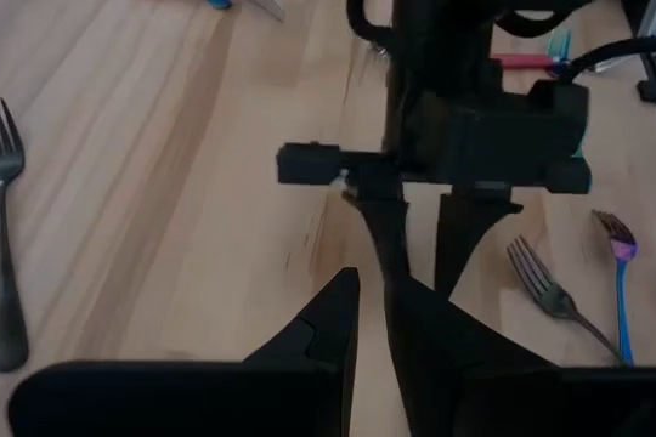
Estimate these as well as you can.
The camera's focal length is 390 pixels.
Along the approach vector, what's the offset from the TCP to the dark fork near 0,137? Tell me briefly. The dark fork near 0,137 is 21 centimeters ahead.
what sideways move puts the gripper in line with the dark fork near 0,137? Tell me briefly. 27 centimeters left or so.
